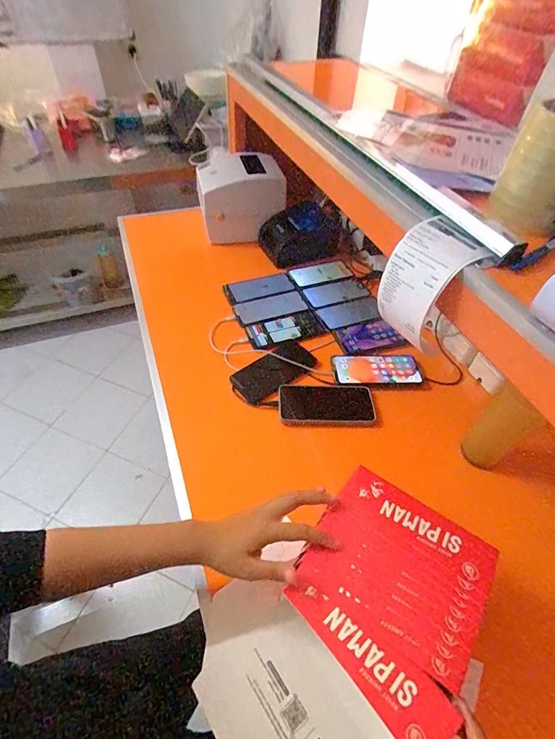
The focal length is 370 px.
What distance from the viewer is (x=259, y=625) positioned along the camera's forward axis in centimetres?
44.4

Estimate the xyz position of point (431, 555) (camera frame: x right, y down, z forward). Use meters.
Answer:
(0.170, 0.206, 0.408)

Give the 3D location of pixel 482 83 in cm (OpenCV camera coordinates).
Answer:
(38.4, -53.7, 69.1)

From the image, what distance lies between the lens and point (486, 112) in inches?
27.60

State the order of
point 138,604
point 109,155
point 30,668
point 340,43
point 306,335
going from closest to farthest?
point 30,668 → point 306,335 → point 340,43 → point 138,604 → point 109,155

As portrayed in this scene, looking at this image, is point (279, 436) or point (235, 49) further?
point (235, 49)

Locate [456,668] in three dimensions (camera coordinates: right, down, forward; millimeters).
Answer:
(168, 280, 345)

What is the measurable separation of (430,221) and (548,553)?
51.4cm

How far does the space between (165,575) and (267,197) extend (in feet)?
4.029

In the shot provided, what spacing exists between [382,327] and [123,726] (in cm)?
77.6

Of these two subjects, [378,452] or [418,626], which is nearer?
[418,626]

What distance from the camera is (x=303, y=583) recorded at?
0.378 metres

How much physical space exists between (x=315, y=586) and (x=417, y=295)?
1.074 ft

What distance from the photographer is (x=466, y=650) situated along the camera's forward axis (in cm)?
35.4

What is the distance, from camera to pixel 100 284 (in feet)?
6.279

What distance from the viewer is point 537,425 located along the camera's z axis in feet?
1.881

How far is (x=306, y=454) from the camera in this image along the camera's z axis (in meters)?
0.659

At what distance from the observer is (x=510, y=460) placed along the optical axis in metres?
0.591

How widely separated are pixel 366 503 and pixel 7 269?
203.6cm

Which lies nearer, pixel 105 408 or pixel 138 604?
pixel 138 604

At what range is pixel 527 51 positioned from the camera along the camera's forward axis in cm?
62.0

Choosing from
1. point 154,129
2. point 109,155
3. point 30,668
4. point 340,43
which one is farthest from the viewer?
point 154,129

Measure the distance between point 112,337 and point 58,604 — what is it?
1178 millimetres
